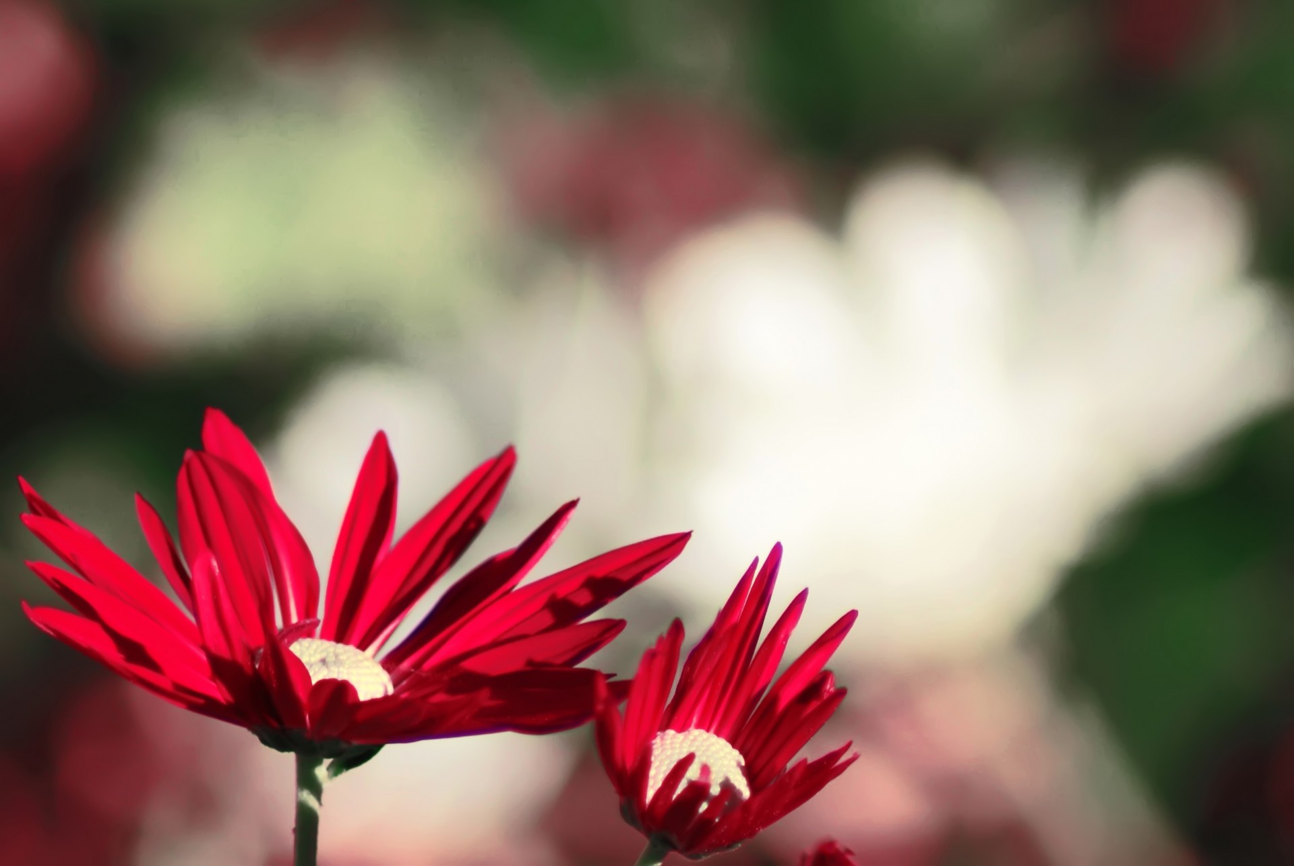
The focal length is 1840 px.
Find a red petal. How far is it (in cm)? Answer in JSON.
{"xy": [567, 594], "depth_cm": 18.5}
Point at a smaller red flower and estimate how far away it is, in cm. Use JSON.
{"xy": [722, 726], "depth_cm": 17.8}
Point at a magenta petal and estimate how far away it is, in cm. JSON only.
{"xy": [361, 541], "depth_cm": 20.0}
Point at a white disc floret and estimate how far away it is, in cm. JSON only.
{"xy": [704, 759], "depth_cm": 17.7}
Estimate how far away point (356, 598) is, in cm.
20.3
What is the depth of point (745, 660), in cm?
17.5
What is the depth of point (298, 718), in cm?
17.6
